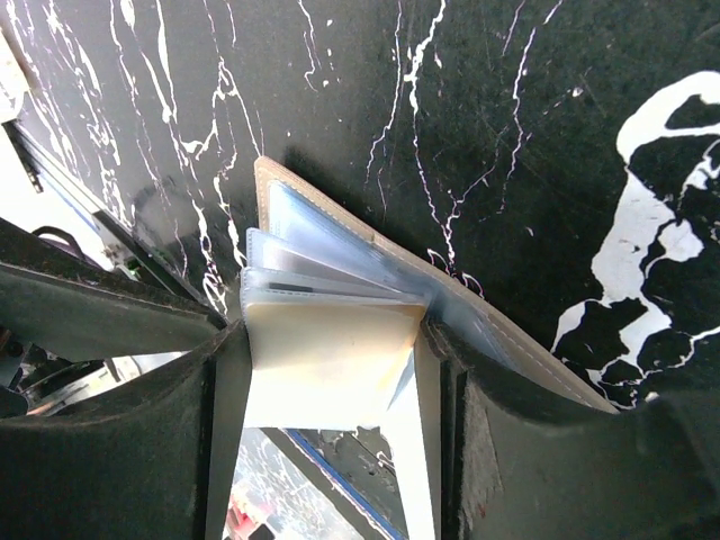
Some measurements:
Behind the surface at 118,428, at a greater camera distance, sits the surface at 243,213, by 15.4 cm.
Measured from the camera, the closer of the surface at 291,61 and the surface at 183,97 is the surface at 291,61.
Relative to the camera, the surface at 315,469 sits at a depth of 31.8 cm.
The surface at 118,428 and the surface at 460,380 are 6.1 cm apart.
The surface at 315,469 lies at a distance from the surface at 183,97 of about 25.6 cm.
